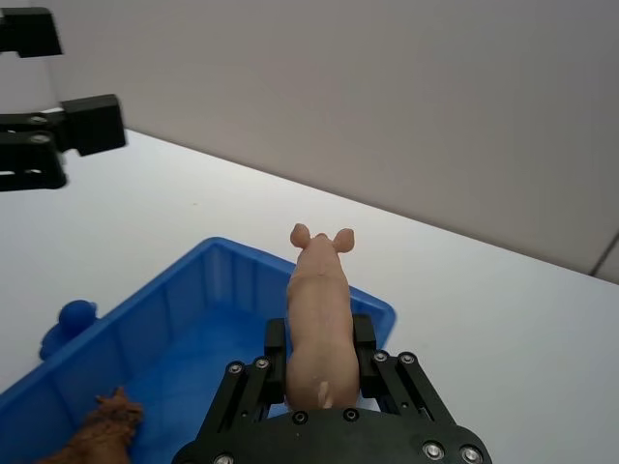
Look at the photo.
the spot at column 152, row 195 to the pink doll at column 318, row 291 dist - 43.1 centimetres
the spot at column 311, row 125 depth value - 55.4 centimetres
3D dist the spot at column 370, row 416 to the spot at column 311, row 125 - 49.0 centimetres
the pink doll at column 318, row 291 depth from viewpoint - 16.3 centimetres
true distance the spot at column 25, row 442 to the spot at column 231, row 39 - 51.8 centimetres
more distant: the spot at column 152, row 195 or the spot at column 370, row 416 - the spot at column 152, row 195
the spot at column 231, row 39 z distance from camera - 54.5 centimetres
